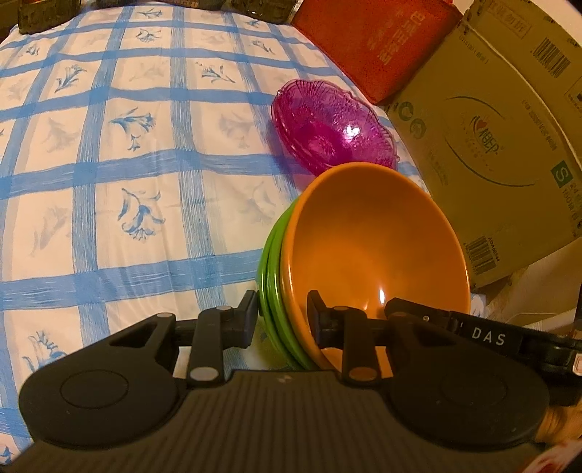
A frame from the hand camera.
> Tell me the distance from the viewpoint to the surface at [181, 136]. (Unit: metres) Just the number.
0.277
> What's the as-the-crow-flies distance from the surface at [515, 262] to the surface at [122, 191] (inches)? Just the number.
20.3
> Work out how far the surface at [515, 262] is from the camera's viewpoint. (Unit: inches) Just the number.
11.6
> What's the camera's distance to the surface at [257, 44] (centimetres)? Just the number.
43.0
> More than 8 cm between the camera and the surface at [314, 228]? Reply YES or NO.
YES
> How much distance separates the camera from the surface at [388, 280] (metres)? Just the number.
0.205
